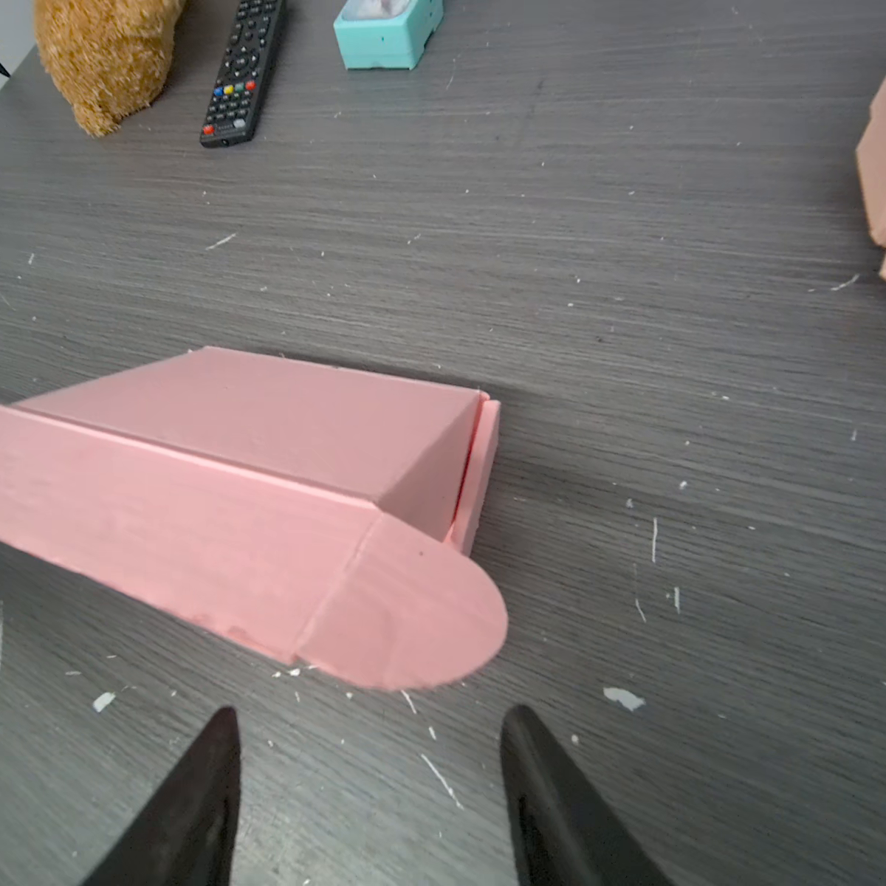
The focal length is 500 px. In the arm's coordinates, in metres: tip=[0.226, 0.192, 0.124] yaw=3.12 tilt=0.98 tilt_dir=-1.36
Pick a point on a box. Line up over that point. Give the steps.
Box: at (373, 41)
Spot straight below the gripper: (467, 724)
Error right in the picture ~ -0.022 m
Error up in the picture ~ 0.399 m
Picture right, in the arm's axes = (cos(yaw), sin(yaw)) = (cos(3.12), sin(3.12)) = (-1.000, 0.022)
Picture up, in the arm's axes = (-sin(yaw), cos(yaw)) = (-0.022, -1.000)
Move = error right * picture right + error up * picture up = -0.022 * (-1.000, 0.022) + 0.399 * (-0.022, -1.000) = (0.013, -0.399) m
Goal = tip + move = (0.226, 0.192) + (0.013, -0.399) = (0.239, -0.207) m
Distance to move = sqrt(0.013**2 + (-0.399)**2) = 0.399 m
Lined up before moving (within 0.02 m)? 0.399 >= 0.02, so no
